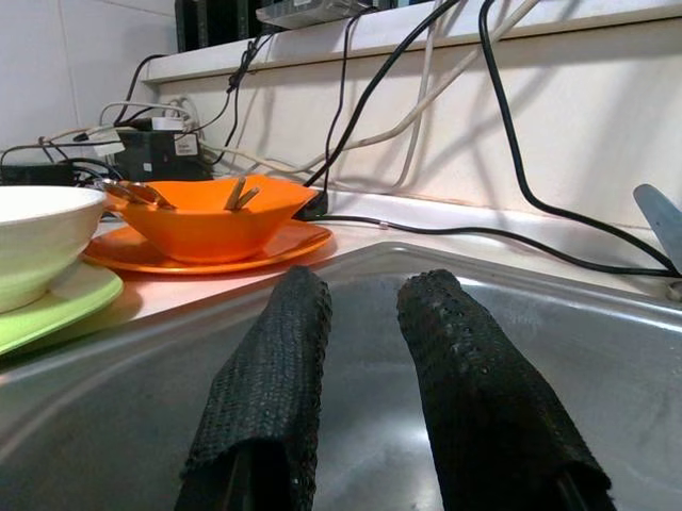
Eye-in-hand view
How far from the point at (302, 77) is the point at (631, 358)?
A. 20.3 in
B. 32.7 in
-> A
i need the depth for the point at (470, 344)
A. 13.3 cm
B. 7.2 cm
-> B
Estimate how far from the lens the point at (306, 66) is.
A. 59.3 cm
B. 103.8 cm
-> A
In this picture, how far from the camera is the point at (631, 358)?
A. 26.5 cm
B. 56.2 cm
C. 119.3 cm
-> A
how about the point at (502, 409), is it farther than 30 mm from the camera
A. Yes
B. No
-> A
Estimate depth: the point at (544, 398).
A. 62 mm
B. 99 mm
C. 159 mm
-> A
